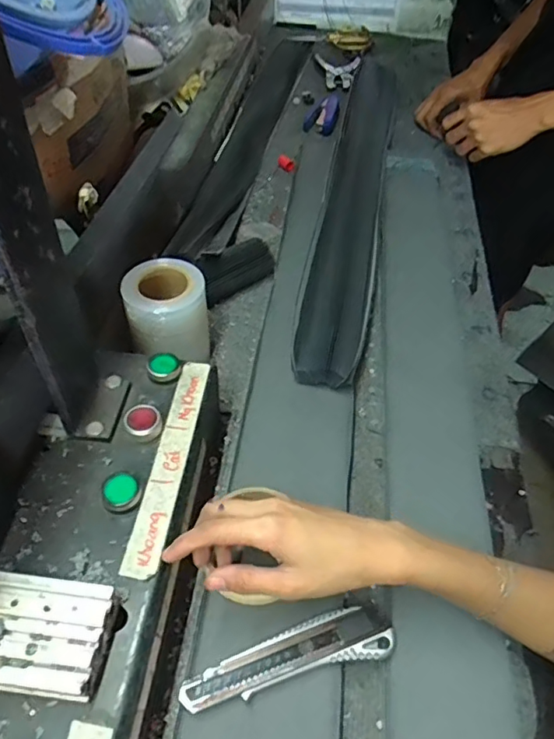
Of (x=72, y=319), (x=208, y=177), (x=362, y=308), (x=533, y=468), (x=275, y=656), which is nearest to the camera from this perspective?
(x=275, y=656)

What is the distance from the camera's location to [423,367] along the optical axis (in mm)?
567

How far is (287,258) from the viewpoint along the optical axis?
0.697m

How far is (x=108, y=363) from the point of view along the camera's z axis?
479 millimetres

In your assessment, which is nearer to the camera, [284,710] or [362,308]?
[284,710]

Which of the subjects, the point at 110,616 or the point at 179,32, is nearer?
the point at 110,616

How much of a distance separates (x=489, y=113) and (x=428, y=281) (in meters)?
0.351

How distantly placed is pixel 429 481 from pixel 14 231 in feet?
1.267

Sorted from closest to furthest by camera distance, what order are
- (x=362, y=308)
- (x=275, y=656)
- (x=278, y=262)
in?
1. (x=275, y=656)
2. (x=362, y=308)
3. (x=278, y=262)

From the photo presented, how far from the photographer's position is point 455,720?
0.361m

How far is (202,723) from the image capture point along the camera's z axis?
346 mm

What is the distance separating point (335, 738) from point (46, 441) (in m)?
0.298

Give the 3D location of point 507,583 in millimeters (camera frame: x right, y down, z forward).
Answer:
(153, 142, 355)

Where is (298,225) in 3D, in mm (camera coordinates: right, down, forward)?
(30, -203, 754)

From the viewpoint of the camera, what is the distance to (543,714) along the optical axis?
15.15 inches

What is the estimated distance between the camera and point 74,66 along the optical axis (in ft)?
1.881

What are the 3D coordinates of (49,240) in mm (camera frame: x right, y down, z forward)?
(-142, -80, 335)

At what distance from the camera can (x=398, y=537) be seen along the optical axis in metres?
0.360

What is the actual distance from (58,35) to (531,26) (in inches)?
37.26

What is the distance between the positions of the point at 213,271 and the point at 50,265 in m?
0.317

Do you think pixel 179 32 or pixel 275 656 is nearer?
pixel 275 656

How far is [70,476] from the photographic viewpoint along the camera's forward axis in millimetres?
400

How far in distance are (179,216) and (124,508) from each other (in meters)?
0.464
